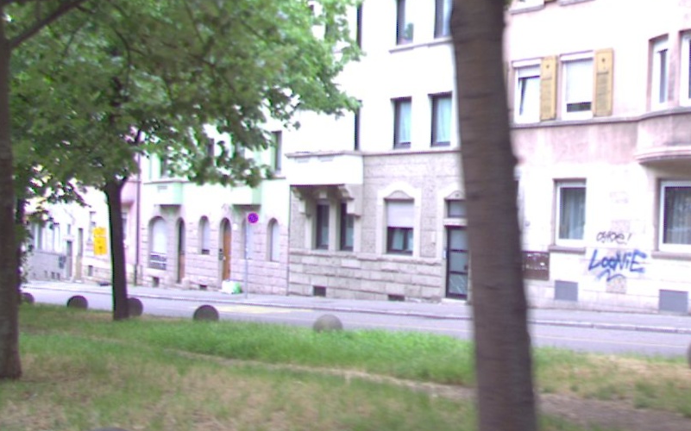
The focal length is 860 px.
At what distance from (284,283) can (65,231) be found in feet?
80.5

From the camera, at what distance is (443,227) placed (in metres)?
25.5

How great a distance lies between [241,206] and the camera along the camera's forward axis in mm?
33921

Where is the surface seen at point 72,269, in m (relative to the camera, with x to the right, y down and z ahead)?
(-14.86, 2.96, 51.25)

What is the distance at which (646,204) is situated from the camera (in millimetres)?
19886

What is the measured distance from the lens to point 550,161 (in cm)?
2228

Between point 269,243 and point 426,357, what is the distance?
23.6m

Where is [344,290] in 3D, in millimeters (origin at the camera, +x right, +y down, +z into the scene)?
(42, 2418, 29086)

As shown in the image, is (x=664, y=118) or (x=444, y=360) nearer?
(x=444, y=360)

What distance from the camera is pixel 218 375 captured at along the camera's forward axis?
9.89 m

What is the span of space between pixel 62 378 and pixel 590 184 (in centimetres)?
1515

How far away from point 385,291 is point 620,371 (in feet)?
62.9

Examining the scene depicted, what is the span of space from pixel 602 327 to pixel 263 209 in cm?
1785

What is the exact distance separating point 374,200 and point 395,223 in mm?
1100

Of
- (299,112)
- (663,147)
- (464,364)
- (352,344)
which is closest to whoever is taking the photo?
(464,364)

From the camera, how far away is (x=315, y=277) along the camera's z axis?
30467 millimetres

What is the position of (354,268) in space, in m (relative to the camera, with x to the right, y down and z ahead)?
(0.36, 1.70, 28.63)

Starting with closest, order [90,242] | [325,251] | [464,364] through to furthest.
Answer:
[464,364] < [325,251] < [90,242]

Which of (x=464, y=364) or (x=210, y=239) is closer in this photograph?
(x=464, y=364)

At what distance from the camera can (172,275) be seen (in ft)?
132

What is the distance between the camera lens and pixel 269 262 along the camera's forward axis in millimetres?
33349

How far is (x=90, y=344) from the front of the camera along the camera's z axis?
42.7ft
